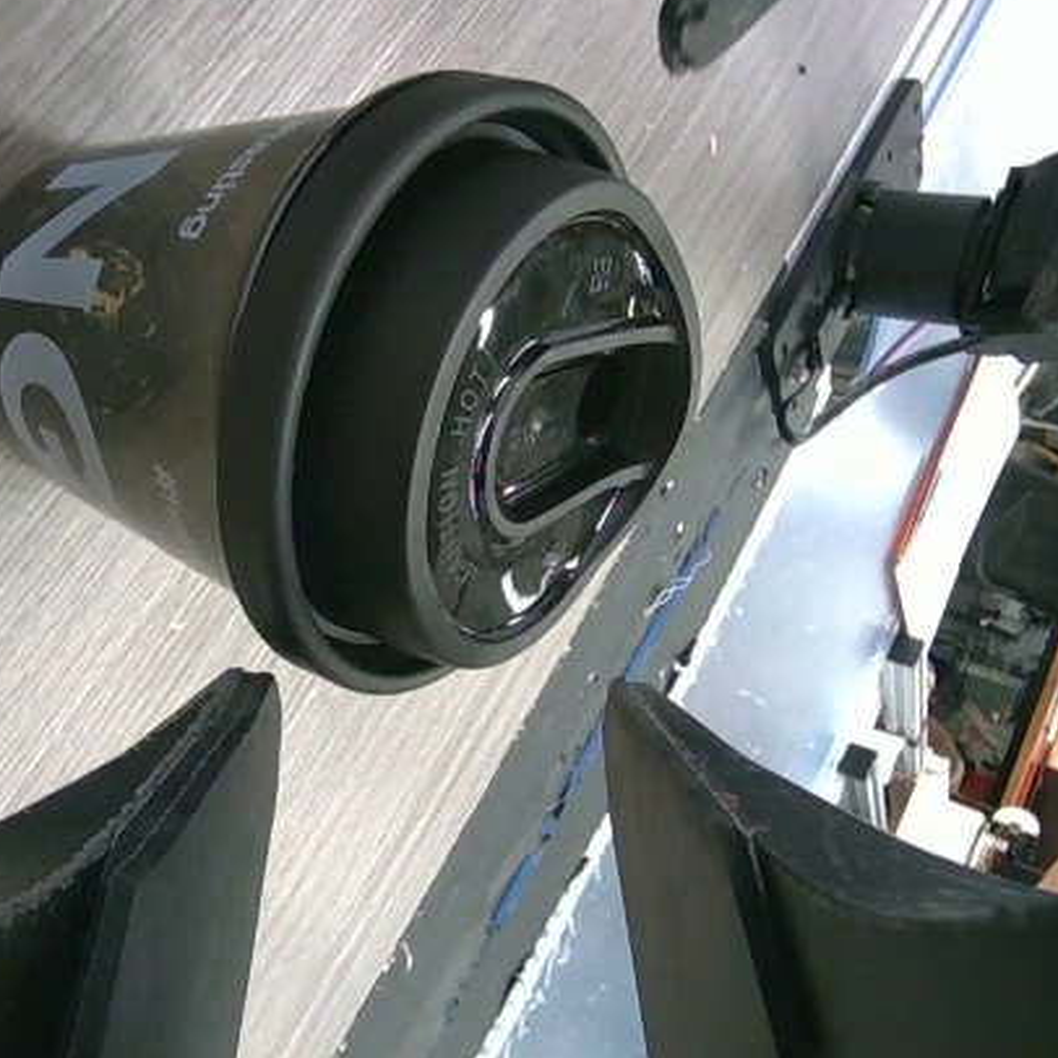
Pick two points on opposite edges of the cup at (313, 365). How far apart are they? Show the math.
Physical span ≈ 8.2 cm
Edges: (169, 554), (530, 82)
Span in the image = √((530 − 169)² + (554 − 82)²) = 594 px
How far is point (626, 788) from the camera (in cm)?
13.0
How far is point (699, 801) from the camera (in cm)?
9.5
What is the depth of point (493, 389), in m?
0.130
